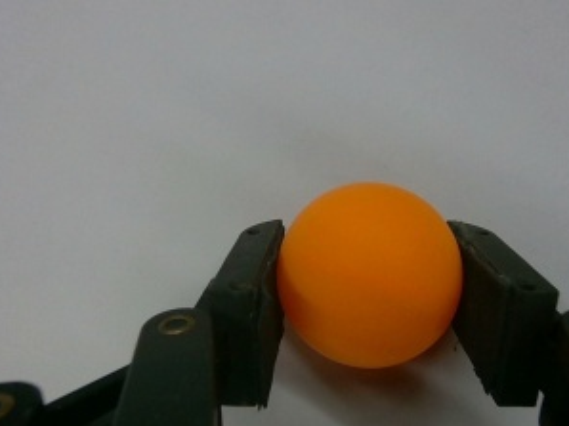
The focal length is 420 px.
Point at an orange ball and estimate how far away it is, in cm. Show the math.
Location: (367, 262)
Endpoints: (277, 276), (461, 276)
Size in pixels = 461 - 277 = 184 px
True size ≈ 3.5 cm
Distance = focal length * true size / size in pixels = 420 * 3.5 / 184 = 8.0 cm
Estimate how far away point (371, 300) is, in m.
0.073
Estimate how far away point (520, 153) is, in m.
0.129
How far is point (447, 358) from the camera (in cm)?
10.5
